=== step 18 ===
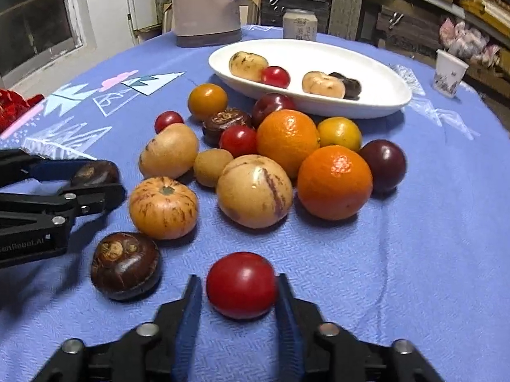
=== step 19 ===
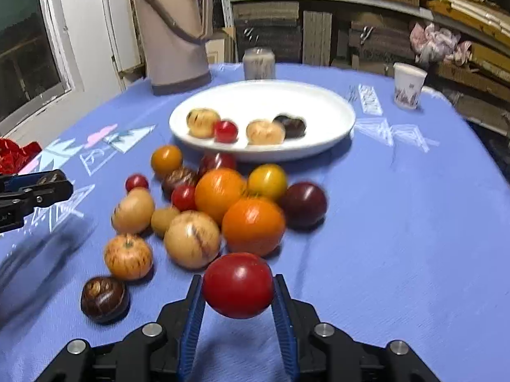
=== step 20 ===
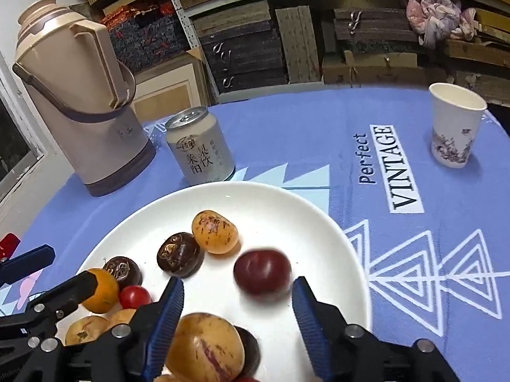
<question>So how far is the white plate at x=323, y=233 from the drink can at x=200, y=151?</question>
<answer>16.6 cm</answer>
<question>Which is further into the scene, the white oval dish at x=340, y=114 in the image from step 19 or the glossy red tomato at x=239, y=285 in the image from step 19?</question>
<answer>the white oval dish</answer>
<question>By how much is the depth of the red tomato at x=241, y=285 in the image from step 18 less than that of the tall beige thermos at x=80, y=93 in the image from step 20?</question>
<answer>19.1 cm</answer>
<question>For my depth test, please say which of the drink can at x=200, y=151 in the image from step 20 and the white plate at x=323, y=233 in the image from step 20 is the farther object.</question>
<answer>the drink can</answer>
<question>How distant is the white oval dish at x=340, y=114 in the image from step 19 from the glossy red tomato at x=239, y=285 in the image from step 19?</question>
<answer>32.2 cm</answer>
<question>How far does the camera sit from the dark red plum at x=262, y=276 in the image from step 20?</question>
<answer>15.7 cm</answer>
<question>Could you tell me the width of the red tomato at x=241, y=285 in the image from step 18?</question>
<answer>3.1 cm</answer>
